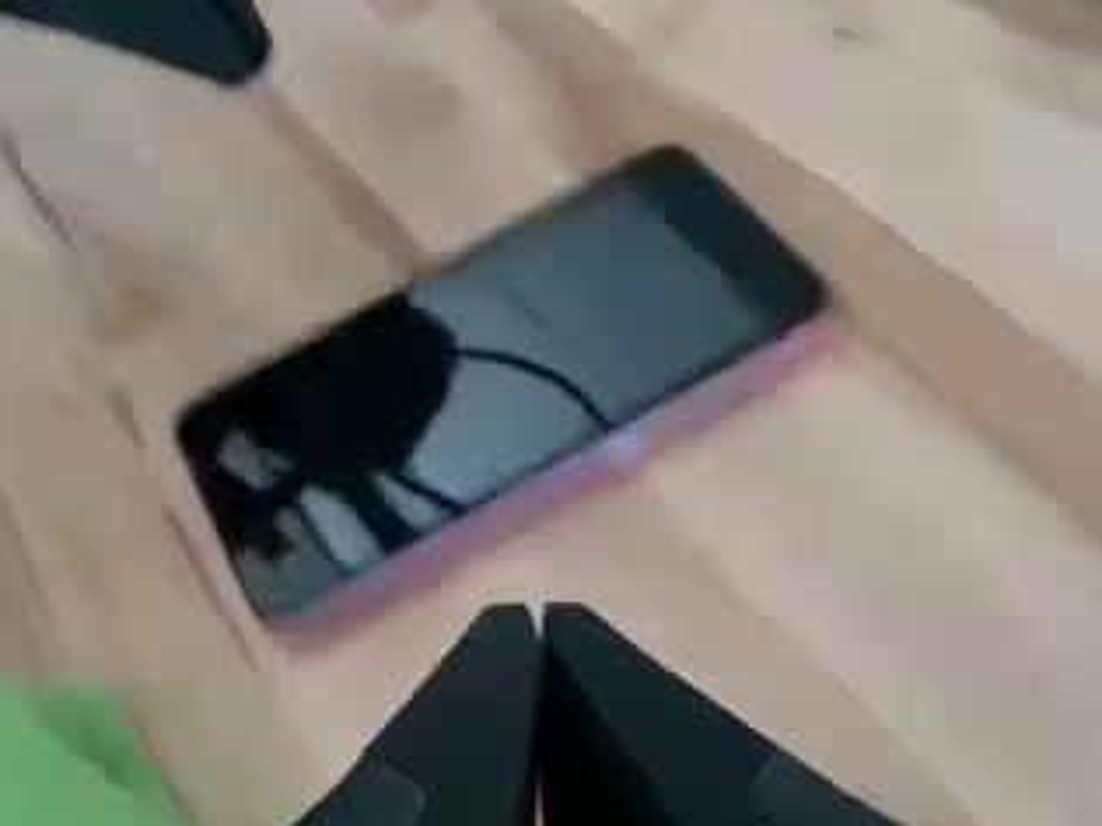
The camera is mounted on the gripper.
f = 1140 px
the phone length ... 15.2 centimeters.
the phone depth (from camera) ... 27.6 centimeters.
